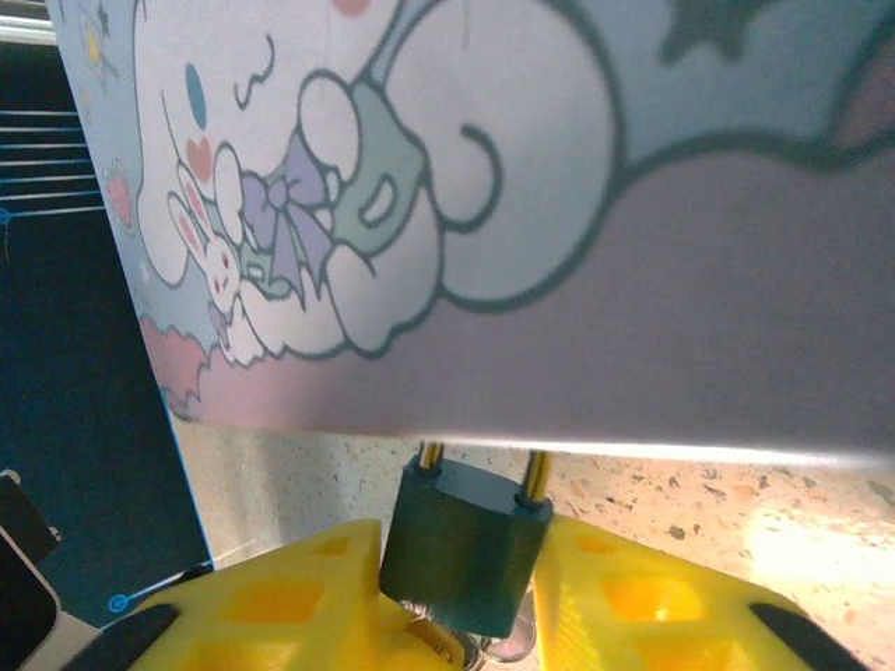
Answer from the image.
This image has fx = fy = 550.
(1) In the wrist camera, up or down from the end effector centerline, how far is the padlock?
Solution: 0.014 metres up
